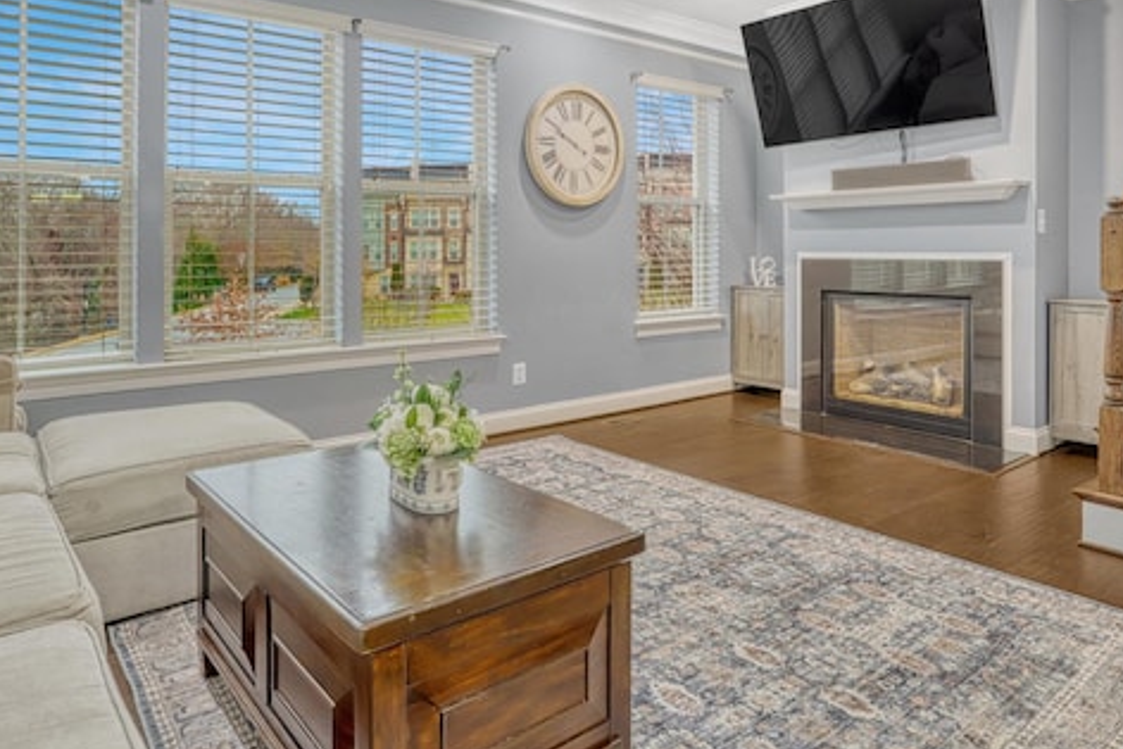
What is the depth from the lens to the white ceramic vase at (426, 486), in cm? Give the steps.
Opposite edges: (389, 485), (462, 485)
Actual size across the line of sight ≈ 16.1 cm
Apparent size = 462 - 389 = 73 px
Focal length ≈ 780 px
Distance = focal length * actual size / apparent size = 780 * 16.1 / 73 = 172.0 cm
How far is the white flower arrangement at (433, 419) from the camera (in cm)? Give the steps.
Opposite edges: (406, 361), (406, 477)
Actual size across the line of sight ≈ 25.1 cm
Apparent size = 477 - 361 = 116 px
Distance = focal length * actual size / apparent size = 780 * 25.1 / 116 = 168.8 cm
